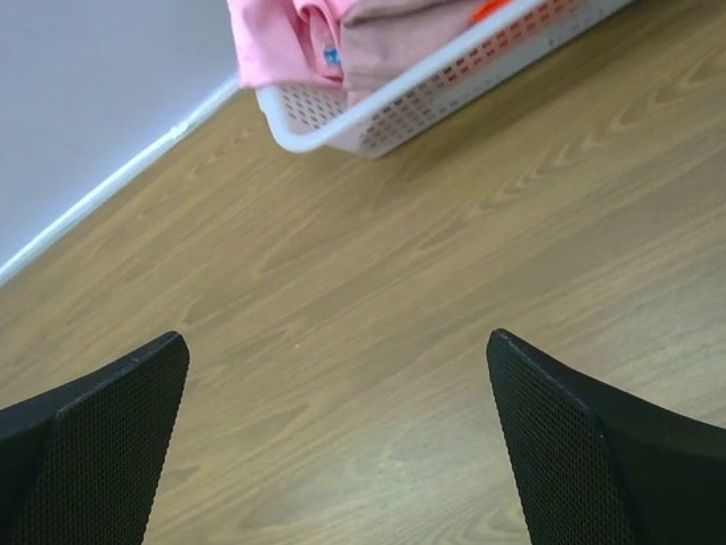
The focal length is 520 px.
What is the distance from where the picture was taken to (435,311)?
1.352 feet

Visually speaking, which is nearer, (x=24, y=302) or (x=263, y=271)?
(x=263, y=271)

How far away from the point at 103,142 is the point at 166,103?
10.1cm

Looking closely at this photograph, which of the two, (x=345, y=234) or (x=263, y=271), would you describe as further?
(x=263, y=271)

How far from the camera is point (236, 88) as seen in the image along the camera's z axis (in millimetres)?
611

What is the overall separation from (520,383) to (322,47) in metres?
0.417

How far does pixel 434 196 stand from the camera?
17.36 inches

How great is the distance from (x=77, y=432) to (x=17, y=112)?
2.077ft

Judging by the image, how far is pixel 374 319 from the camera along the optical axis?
0.437 metres

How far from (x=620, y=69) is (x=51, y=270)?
2.365 ft

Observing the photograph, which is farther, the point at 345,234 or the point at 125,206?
the point at 125,206

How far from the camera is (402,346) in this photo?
0.418m

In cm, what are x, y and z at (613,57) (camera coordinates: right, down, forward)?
(19.0, -16.3, 39.6)

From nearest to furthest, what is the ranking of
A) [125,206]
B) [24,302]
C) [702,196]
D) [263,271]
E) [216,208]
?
[702,196]
[263,271]
[216,208]
[125,206]
[24,302]

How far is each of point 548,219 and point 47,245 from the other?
68.9cm

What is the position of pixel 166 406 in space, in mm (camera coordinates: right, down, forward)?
(-51, 35, 134)

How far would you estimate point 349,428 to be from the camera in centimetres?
42.1

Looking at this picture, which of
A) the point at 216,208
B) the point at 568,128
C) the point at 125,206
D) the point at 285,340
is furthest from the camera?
the point at 125,206

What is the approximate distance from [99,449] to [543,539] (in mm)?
91

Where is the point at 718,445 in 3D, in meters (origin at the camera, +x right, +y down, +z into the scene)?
(0.046, 0.023, 0.068)

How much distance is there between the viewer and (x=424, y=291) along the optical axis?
421mm

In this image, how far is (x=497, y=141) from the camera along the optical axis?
0.425m

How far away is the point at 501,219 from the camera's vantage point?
1.331ft
